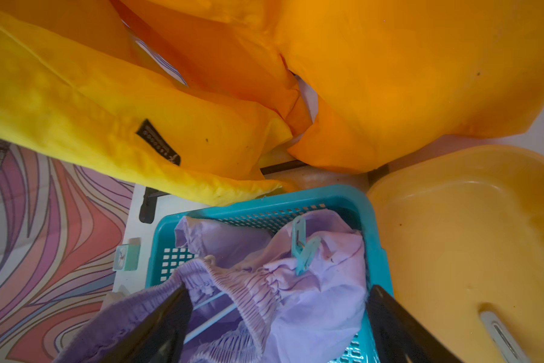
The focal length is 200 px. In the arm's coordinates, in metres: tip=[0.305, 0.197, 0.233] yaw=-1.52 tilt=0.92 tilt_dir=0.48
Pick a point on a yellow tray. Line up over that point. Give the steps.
Yellow tray: at (478, 212)
Where the gripper would land: (336, 280)
Gap right in the picture ≈ 0.139 m
Gap up in the picture ≈ 0.065 m
Picture right, in the arm's axes = (cos(yaw), sin(yaw)) = (cos(-1.52), sin(-1.52)) = (0.051, -0.999)
Picture up, in the arm's axes = (-sin(yaw), cos(yaw)) = (0.999, 0.051)
Move = gap right * picture right + gap up * picture up = 0.139 * (0.051, -0.999) + 0.065 * (0.999, 0.051) = (0.072, -0.136) m
New position = tip + move = (0.305, 0.197) + (0.072, -0.136) = (0.377, 0.061) m
Distance to move = sqrt(0.072^2 + (-0.136)^2) = 0.154 m
Lined up before moving (within 0.02 m)? 0.154 >= 0.02, so no
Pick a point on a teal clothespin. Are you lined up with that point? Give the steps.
Teal clothespin: at (305, 248)
Where the gripper would land: (336, 280)
Gap right in the picture ≈ -0.024 m
Gap up in the picture ≈ 0.025 m
Picture right, in the arm's axes = (cos(yaw), sin(yaw)) = (cos(-1.52), sin(-1.52)) = (0.051, -0.999)
Picture up, in the arm's axes = (-sin(yaw), cos(yaw)) = (0.999, 0.051)
Move = gap right * picture right + gap up * picture up = -0.024 * (0.051, -0.999) + 0.025 * (0.999, 0.051) = (0.024, 0.025) m
New position = tip + move = (0.305, 0.197) + (0.024, 0.025) = (0.329, 0.222) m
Distance to move = sqrt(0.024^2 + 0.025^2) = 0.035 m
Lined up (within 0.02 m)? 0.035 >= 0.02, so no
